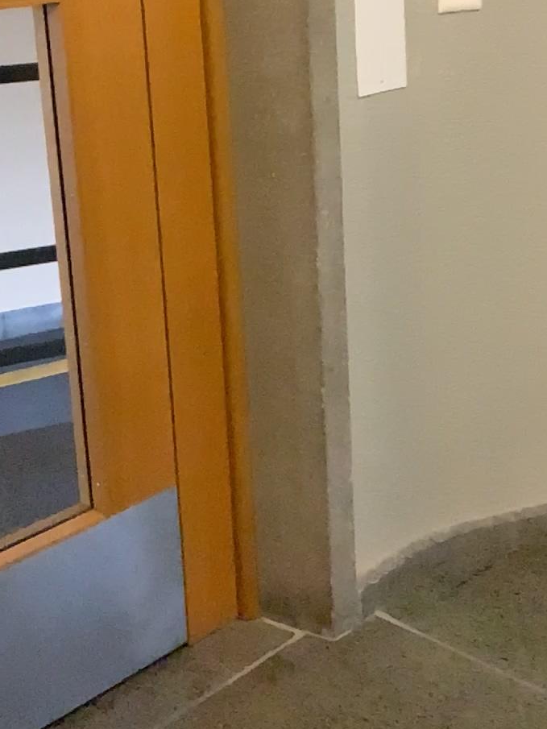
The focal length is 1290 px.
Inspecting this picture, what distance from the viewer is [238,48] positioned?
207cm

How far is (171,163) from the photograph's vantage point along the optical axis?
213cm

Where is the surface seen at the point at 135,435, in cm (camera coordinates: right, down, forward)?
(-24, 12, 223)

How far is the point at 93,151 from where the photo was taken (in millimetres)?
1975

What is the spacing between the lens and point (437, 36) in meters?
2.25

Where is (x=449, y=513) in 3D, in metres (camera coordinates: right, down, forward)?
(0.35, 0.30, 2.61)

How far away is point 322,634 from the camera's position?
2412 mm

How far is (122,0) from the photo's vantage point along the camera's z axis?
1.95 metres

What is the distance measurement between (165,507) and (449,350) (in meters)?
0.62

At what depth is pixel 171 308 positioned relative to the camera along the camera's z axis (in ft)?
7.23

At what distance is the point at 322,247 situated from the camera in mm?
2160

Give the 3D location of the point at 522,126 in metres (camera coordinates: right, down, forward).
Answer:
(0.47, -0.44, 2.38)

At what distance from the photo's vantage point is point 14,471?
120 inches
